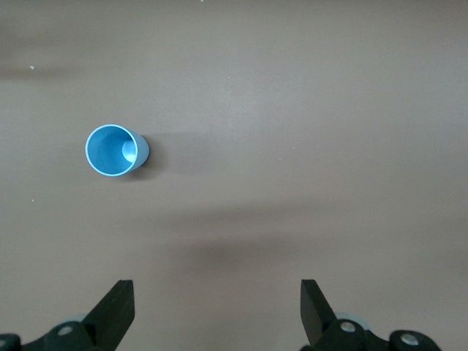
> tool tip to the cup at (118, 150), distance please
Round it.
~0.42 m
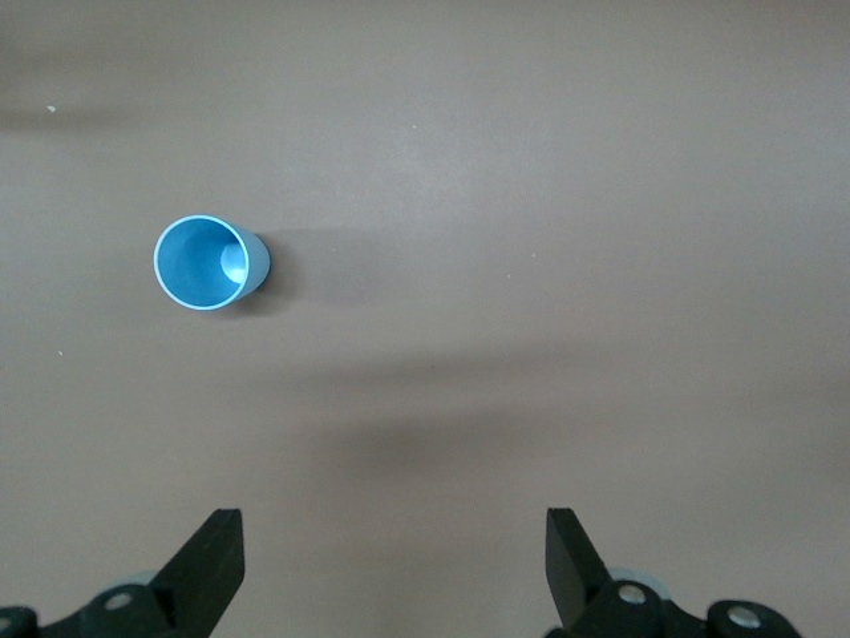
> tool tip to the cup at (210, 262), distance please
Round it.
~0.42 m
